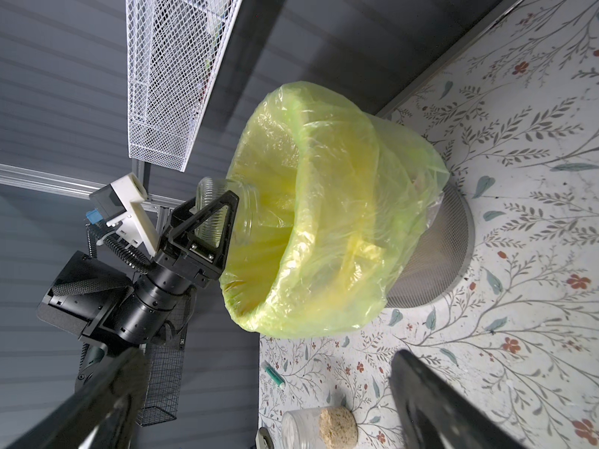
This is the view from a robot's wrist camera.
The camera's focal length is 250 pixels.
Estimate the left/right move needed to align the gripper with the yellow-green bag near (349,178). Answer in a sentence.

The sideways correction needed to align the end effector with the yellow-green bag near (349,178) is 6.1 centimetres right.

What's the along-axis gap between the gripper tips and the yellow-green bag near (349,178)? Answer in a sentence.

The along-axis distance from the fingertips to the yellow-green bag near (349,178) works out to 13.0 centimetres.

